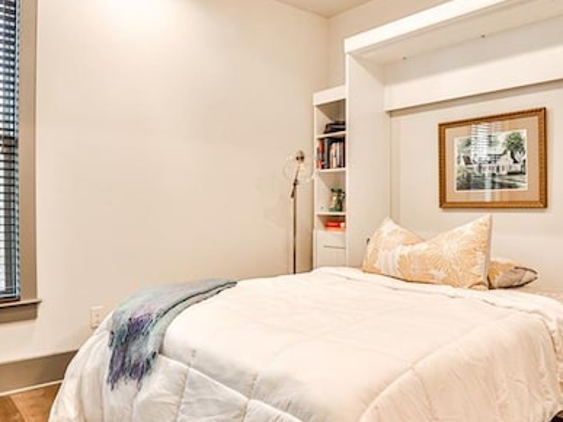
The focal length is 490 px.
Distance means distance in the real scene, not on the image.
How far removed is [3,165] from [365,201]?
242cm

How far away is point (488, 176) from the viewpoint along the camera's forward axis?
3285 millimetres

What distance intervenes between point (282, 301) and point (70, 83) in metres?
1.98

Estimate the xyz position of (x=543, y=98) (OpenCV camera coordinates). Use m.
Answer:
(1.64, -0.70, 3.03)

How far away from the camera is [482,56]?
10.8 ft

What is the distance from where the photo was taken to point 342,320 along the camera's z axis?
6.03ft

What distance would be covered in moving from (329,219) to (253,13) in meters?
1.79

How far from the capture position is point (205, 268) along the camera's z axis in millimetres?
3665

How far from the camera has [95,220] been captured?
3157 millimetres

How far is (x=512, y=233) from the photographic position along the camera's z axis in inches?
125

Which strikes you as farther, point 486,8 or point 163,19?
point 163,19

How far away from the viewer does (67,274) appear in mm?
3064

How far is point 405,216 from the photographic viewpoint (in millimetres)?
3812

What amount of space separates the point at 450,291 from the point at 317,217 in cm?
175

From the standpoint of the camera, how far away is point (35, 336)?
2.96 metres

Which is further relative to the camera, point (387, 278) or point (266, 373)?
point (387, 278)

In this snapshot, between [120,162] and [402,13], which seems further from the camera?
[402,13]

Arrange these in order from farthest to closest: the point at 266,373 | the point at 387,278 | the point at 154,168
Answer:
the point at 154,168
the point at 387,278
the point at 266,373

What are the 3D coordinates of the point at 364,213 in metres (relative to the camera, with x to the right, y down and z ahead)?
(0.63, 0.02, 3.71)

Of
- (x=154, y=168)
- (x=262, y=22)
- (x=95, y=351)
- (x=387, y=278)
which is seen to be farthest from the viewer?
(x=262, y=22)

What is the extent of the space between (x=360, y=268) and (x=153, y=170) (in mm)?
1599

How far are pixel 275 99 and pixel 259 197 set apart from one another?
84 centimetres

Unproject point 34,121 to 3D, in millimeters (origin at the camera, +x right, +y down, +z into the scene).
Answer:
(-1468, -531, 2916)
